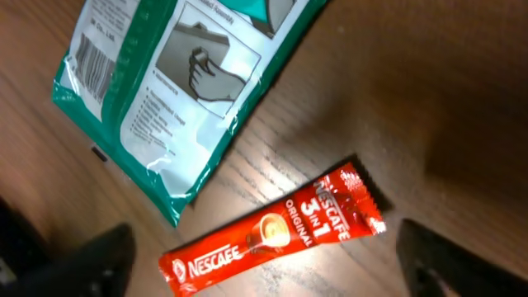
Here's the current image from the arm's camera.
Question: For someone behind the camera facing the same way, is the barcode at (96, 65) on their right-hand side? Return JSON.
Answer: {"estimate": "no"}

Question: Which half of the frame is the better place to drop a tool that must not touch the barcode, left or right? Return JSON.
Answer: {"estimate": "right"}

